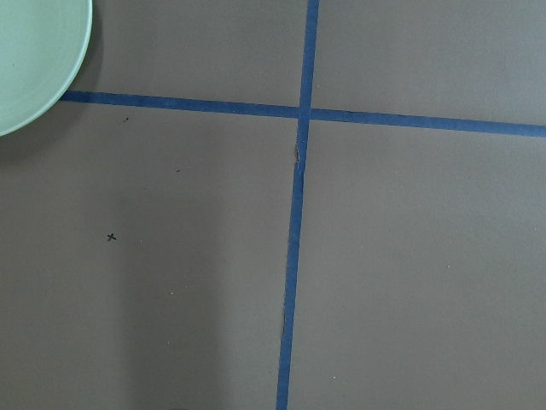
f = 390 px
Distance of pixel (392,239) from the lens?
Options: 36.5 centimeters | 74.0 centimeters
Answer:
36.5 centimeters
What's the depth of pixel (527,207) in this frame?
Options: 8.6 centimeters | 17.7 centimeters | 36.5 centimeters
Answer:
36.5 centimeters
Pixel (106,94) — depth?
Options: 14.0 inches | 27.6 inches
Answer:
14.0 inches
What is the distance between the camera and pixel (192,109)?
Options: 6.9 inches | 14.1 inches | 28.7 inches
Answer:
14.1 inches
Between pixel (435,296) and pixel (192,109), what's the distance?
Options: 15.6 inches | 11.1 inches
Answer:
11.1 inches
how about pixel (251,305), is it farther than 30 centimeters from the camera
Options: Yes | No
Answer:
Yes
